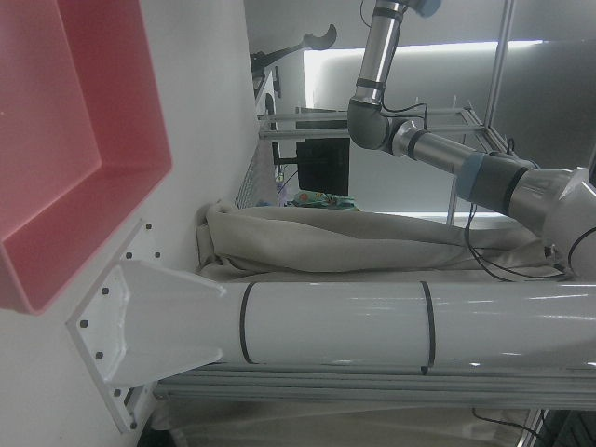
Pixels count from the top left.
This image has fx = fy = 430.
Prompt: Tell me the distance between the camera and the spot at x=103, y=226. In mm, please.
Response: about 453 mm

Prompt: which is deeper the spot at x=265, y=361 or the spot at x=238, y=280
Response: the spot at x=238, y=280

Prompt: How far away does the spot at x=242, y=185 sit from the point where this was shot (mm)?
Response: about 1486 mm

Prompt: What's the camera depth reading for the spot at x=377, y=27 (mm)?
Response: about 1174 mm

Prompt: Depth to the spot at x=88, y=169, please. In mm, please.
Response: about 570 mm

Prompt: Are the camera and the spot at x=130, y=181 less than 300 mm apart?
Response: nope

Prompt: If I drew a straight line from the spot at x=88, y=169 to the spot at x=242, y=185, how long would it be (mm)?
Response: about 922 mm

Prompt: How far are the spot at x=377, y=27 and the spot at x=238, y=280 from each other (mm)?
Response: about 776 mm

